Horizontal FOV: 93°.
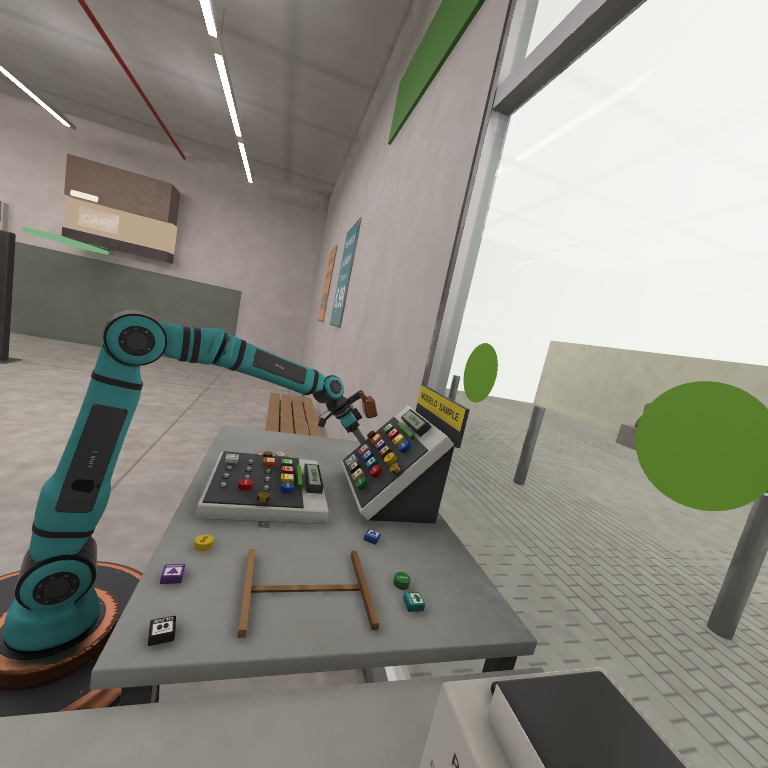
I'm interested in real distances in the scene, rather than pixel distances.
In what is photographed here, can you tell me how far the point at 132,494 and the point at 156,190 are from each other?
574.3 centimetres

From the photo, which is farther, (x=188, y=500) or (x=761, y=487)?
(x=188, y=500)

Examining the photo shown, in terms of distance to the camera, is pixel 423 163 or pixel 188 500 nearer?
pixel 188 500

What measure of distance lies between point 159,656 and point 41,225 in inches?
328.60

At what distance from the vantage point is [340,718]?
0.48 m

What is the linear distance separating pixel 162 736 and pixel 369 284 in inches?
92.49

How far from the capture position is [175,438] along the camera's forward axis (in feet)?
10.92

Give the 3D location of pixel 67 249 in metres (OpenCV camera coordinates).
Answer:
(-5.441, -2.312, 6.200)

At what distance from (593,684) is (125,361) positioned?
971mm

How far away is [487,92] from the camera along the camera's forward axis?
4.005 feet

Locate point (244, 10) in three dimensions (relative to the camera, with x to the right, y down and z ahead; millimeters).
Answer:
(-1161, -3109, 3002)

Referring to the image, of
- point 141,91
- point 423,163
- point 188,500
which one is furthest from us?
point 141,91

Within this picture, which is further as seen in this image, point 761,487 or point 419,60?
point 419,60

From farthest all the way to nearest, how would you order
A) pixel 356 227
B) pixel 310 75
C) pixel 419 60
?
pixel 310 75 → pixel 356 227 → pixel 419 60

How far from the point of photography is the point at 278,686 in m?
1.34

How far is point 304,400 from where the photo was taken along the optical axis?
391.1 cm

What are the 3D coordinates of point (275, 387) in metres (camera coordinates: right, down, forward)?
(-1.905, 0.061, 6.331)

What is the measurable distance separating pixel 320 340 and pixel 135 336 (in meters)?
4.03

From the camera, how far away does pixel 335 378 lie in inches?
46.71

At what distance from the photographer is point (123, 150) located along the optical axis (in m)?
6.14

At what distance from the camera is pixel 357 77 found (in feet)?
11.55

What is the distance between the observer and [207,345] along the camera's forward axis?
918mm

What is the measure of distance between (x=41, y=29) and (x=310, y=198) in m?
3.90
